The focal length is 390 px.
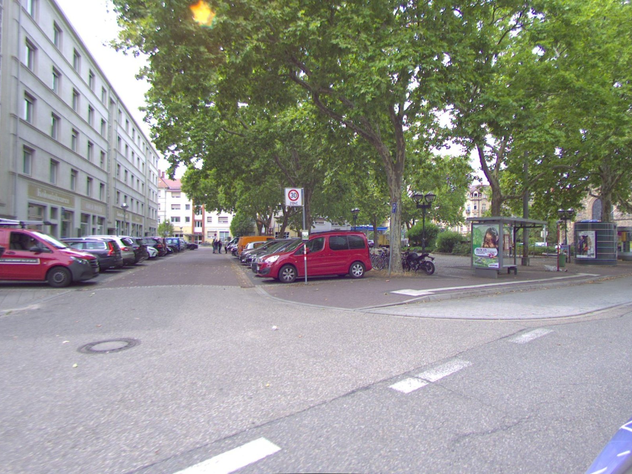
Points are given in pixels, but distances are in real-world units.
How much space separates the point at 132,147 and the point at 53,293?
46.1m

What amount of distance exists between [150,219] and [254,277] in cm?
5731

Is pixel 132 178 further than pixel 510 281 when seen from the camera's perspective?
Yes

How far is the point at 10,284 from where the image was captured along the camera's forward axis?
12.9 meters

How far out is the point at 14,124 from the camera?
842 inches

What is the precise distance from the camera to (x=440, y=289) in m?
11.0

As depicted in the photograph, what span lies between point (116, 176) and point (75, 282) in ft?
110

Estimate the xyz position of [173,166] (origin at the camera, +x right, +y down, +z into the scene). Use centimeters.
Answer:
(-1108, -531, 3049)

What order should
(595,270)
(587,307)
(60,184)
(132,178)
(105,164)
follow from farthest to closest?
(132,178) → (105,164) → (60,184) → (595,270) → (587,307)

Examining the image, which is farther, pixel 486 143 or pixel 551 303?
pixel 486 143

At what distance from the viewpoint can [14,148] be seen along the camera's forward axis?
70.4ft

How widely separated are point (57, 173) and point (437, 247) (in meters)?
33.8

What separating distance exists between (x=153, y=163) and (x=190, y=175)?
41351 mm

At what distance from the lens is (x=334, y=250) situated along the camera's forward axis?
48.0ft

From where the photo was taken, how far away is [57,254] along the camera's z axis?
41.8 feet

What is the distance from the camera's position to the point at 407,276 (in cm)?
1531

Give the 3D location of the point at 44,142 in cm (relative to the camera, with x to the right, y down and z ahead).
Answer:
(-1737, -587, 2522)

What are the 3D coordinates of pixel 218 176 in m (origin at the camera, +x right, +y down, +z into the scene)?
(-8.84, -5.28, 35.77)

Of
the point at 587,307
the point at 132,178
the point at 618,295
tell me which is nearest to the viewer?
the point at 587,307

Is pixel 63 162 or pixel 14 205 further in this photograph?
pixel 63 162

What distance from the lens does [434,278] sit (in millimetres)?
14800

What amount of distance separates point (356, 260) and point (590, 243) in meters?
18.7

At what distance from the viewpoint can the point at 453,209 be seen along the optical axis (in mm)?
68789
